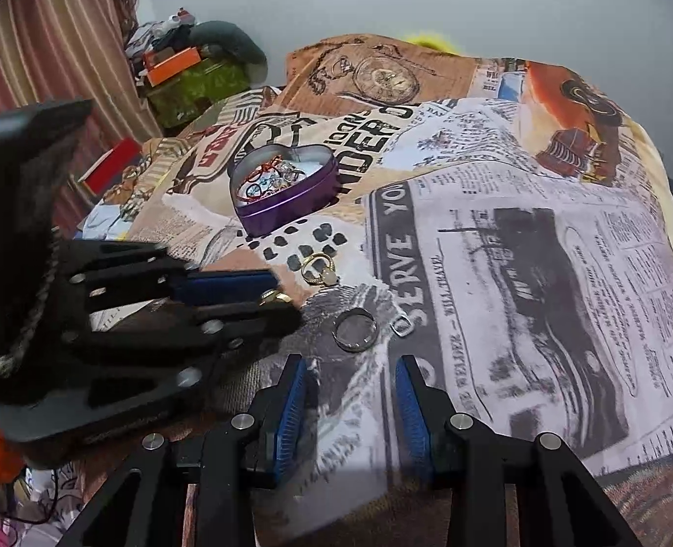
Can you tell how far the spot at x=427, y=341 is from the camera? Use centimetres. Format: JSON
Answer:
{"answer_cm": 13.1}
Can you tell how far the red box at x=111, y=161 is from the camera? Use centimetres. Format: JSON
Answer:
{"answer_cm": 91.1}
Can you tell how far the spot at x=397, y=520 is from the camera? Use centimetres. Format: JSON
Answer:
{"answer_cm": 7.0}
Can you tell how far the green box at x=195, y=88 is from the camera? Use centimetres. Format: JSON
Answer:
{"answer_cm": 121.6}
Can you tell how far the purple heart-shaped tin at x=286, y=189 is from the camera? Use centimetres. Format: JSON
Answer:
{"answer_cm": 23.1}
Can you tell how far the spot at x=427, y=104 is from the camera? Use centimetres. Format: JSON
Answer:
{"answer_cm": 33.6}
